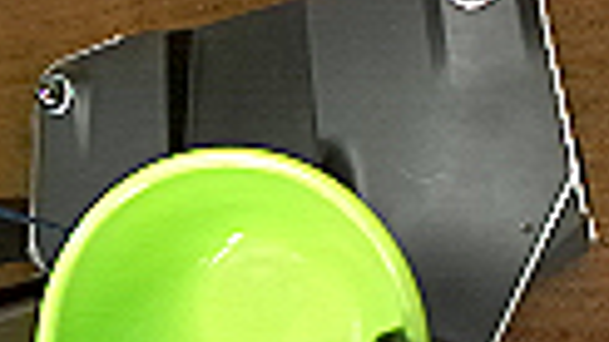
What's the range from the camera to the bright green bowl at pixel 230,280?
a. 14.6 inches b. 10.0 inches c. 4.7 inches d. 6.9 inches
d. 6.9 inches
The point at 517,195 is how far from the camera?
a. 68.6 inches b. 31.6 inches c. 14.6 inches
c. 14.6 inches
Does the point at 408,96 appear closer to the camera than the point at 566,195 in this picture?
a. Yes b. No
b. No
